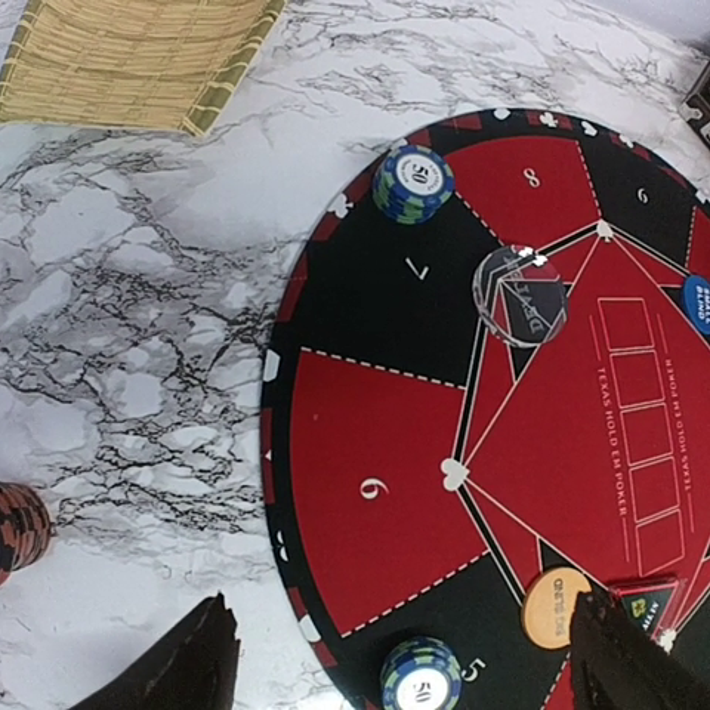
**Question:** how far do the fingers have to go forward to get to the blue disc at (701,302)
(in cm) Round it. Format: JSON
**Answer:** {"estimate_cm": 27}

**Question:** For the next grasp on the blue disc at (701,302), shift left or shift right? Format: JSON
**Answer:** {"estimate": "right"}

